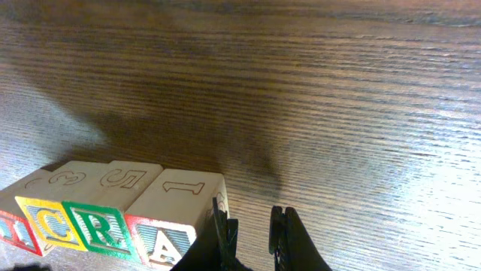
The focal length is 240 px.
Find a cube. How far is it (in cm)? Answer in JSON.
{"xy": [167, 214], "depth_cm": 8.7}
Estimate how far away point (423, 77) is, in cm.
7.1
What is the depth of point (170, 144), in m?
0.109
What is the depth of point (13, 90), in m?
0.123
